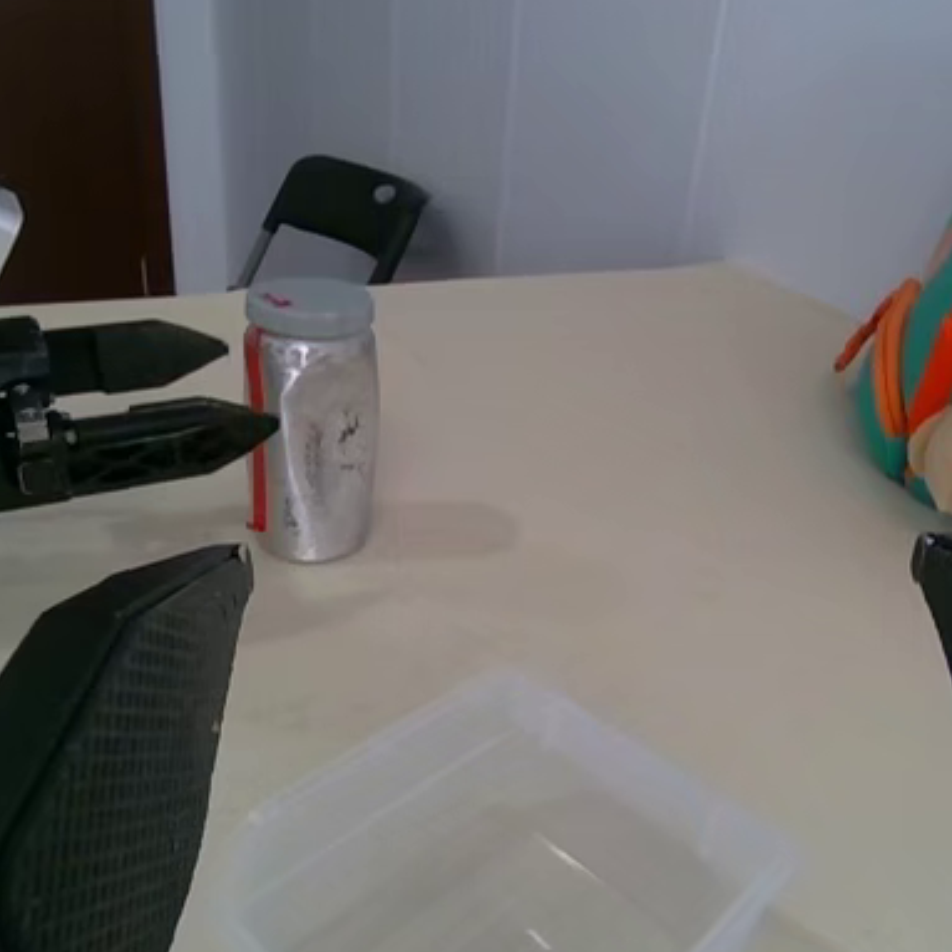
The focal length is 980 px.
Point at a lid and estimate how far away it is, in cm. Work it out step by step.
Position in the image: (297, 306)
Endpoints: (247, 308), (371, 308)
Span in pixels = 371 − 247 = 124 px
Physical span ≈ 4.9 cm
Distance = focal length × physical span / span in pixels = 980 × 4.9 / 124 = 38.7 cm
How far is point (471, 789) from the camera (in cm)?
30.3
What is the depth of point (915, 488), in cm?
50.8
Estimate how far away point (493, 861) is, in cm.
28.1
